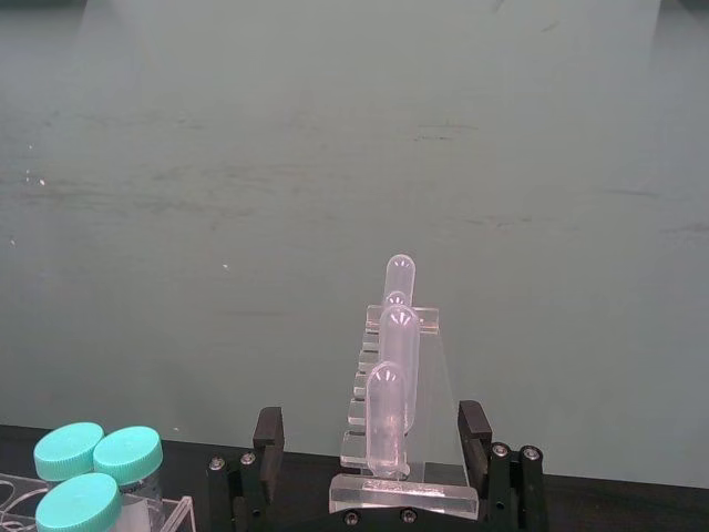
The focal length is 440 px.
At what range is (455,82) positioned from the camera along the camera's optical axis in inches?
24.49

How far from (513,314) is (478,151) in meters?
0.279

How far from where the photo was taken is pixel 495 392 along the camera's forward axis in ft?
2.620

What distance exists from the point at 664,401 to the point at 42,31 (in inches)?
47.30

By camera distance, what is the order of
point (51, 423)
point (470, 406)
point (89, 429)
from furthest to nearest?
point (51, 423) > point (89, 429) > point (470, 406)

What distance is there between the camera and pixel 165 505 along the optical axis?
0.271m

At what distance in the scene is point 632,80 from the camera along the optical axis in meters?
0.596

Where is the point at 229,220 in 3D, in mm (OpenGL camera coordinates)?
(-207, 80, -735)

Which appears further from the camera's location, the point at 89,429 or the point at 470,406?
the point at 89,429

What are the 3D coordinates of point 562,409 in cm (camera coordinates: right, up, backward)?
(38.3, -26.0, -79.2)

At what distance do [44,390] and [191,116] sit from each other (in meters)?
0.658

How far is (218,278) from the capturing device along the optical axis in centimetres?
77.2

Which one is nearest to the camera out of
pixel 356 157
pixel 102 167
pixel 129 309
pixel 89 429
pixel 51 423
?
pixel 89 429

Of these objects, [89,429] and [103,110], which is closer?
[89,429]

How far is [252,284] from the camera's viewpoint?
769 millimetres

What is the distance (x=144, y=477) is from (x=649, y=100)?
0.729m

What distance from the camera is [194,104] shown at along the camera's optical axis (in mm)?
680

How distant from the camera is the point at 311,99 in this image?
2.145 feet

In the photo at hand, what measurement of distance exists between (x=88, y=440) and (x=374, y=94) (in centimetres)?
56.0

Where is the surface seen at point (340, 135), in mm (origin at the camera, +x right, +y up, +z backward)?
(-19, 201, -667)

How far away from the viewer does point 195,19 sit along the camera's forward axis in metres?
0.640

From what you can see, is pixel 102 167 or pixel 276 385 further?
pixel 276 385

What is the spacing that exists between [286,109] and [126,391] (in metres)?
0.641
